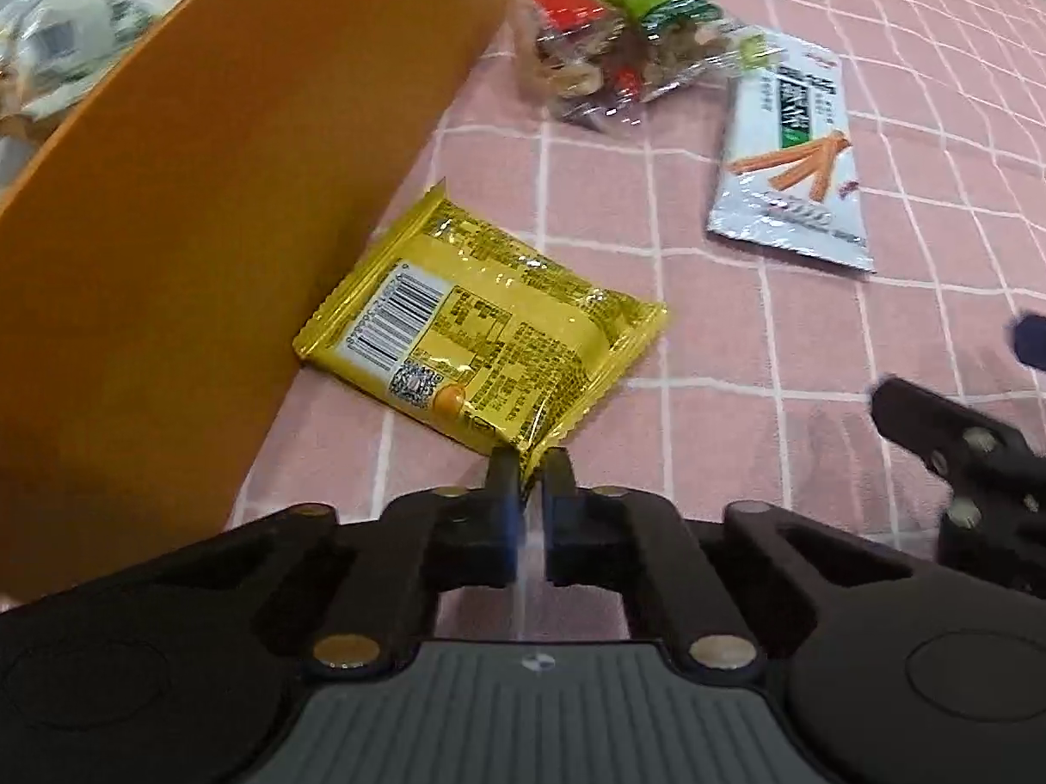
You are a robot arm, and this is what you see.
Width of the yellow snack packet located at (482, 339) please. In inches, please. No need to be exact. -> About 3 in
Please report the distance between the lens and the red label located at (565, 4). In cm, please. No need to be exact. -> About 21 cm
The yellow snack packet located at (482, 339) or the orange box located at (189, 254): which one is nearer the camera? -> The orange box
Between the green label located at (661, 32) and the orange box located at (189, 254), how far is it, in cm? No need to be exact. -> About 18 cm
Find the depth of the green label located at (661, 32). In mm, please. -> About 216 mm
